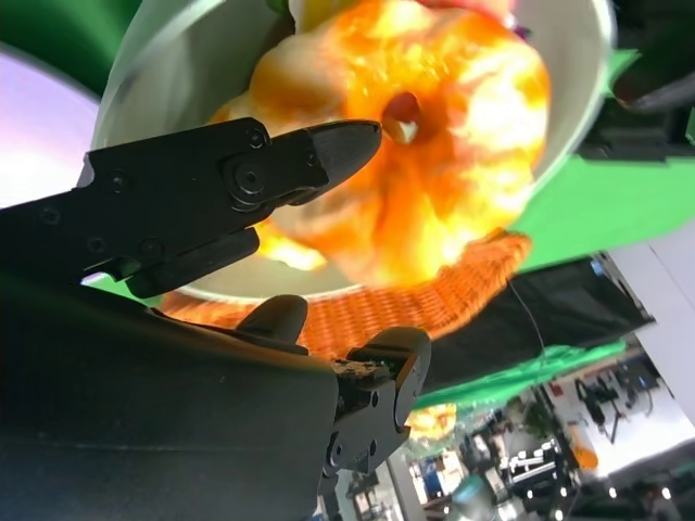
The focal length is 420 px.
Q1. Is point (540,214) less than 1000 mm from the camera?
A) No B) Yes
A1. B

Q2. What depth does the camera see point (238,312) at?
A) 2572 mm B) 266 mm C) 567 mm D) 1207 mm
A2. B

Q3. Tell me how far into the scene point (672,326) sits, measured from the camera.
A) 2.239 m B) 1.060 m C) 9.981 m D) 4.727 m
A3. A

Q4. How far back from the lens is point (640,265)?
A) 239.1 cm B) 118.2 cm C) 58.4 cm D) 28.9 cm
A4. A

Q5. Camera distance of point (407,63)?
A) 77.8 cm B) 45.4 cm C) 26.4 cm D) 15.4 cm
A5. D

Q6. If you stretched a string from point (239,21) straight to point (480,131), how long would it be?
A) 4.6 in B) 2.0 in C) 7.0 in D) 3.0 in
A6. A

